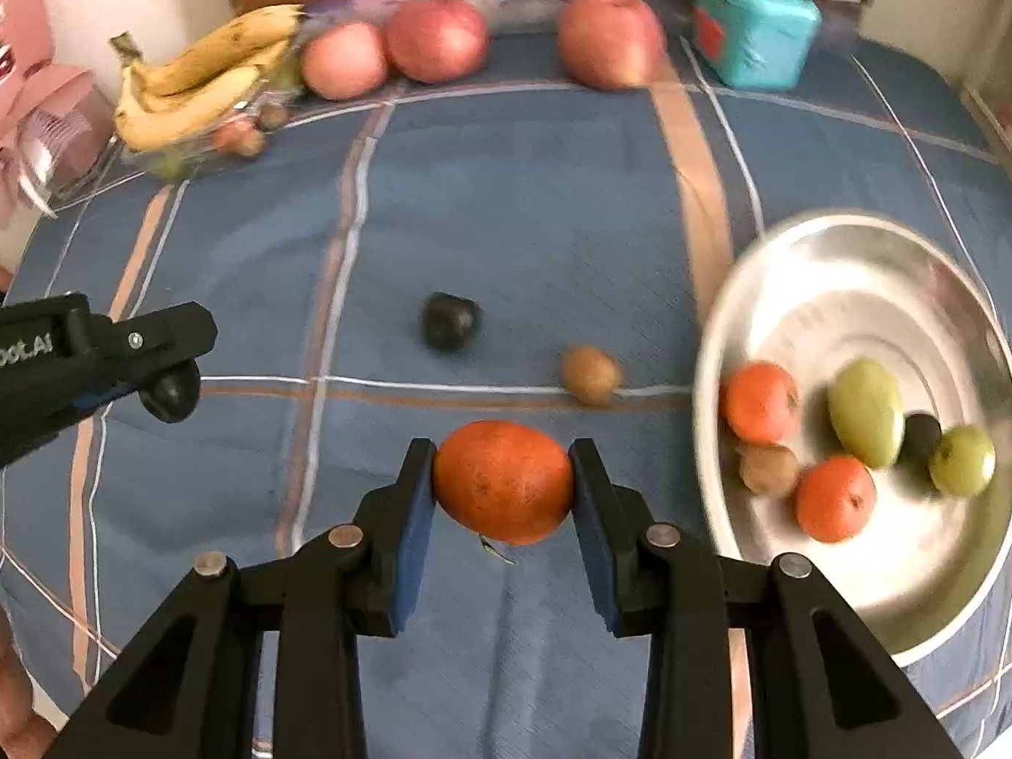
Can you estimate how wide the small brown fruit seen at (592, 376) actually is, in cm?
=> roughly 2.7 centimetres
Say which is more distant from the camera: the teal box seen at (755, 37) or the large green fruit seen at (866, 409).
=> the teal box
